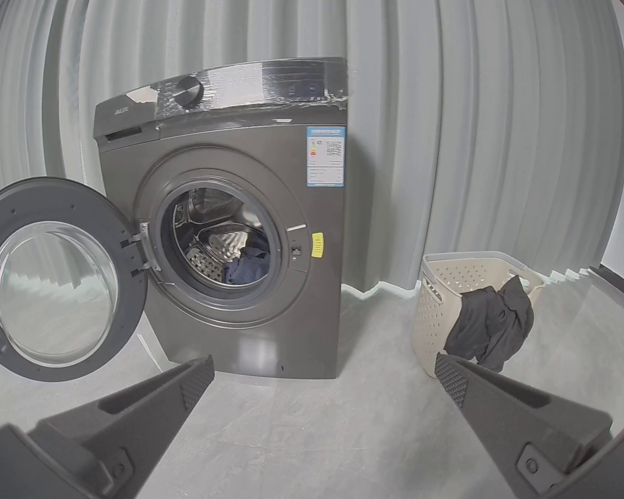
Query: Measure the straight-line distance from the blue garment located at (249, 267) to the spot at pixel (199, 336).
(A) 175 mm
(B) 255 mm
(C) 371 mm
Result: B
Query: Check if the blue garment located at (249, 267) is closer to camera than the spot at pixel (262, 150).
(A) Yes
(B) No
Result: B
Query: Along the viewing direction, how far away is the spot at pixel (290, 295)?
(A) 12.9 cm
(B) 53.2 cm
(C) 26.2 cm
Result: B
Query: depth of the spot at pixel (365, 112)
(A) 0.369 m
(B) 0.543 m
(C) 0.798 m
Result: C
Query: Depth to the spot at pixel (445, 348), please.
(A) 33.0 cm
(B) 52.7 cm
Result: B
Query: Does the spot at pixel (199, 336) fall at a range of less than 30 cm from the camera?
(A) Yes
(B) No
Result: B
